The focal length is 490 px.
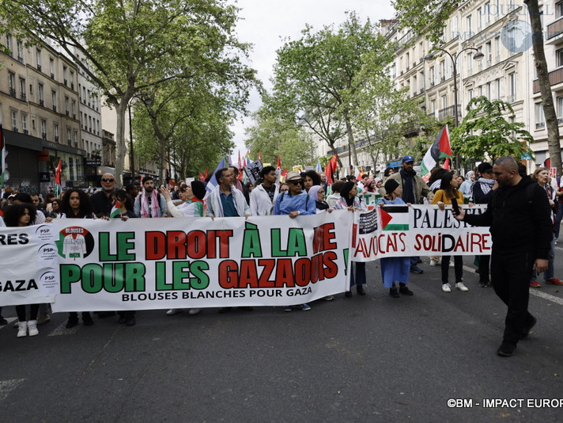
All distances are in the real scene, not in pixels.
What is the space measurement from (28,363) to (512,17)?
1460 inches

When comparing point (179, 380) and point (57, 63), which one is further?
point (57, 63)

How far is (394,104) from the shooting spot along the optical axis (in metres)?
38.6

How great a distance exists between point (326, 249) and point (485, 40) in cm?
3731

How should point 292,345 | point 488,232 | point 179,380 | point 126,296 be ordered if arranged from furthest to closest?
point 488,232 > point 126,296 > point 292,345 > point 179,380

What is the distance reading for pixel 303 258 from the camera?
628 centimetres

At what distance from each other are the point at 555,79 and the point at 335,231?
1128 inches

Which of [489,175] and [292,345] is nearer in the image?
[292,345]

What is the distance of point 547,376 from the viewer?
3894 mm

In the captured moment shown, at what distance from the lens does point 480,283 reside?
24.1ft

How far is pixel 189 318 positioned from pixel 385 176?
16.5 m

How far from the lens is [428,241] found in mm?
7293

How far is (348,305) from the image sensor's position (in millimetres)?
6455

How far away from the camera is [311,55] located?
138 ft

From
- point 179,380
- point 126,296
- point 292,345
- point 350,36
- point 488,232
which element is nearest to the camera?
point 179,380

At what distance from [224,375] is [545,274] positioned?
5.38 m

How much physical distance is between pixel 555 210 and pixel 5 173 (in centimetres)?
1363

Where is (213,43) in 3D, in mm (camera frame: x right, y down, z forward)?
(-3387, -8389, 24731)

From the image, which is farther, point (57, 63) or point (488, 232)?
point (57, 63)

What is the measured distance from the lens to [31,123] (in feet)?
124

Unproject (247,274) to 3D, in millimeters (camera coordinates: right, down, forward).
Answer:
(-419, 787, 6160)

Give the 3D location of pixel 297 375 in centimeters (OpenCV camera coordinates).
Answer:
(14, 136, 410)

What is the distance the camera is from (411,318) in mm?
5710
